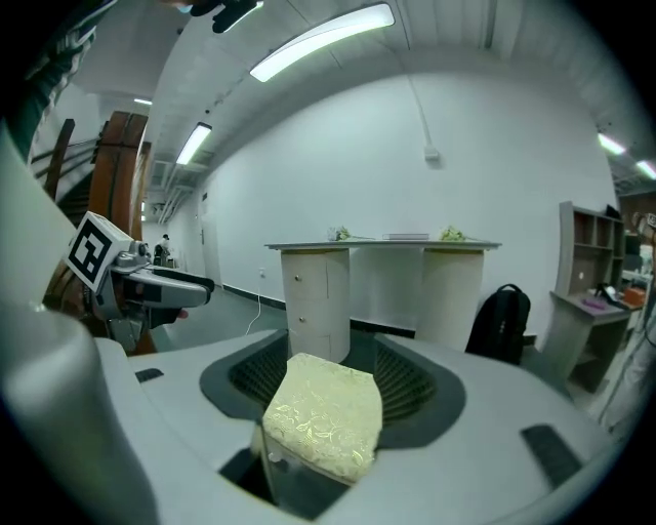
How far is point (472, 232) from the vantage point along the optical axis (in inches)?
24.50

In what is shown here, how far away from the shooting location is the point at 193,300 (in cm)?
14.7

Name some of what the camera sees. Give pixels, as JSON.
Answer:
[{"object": "table", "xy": [385, 246]}, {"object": "black backpack", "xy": [501, 322]}, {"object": "stool", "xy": [322, 416]}]
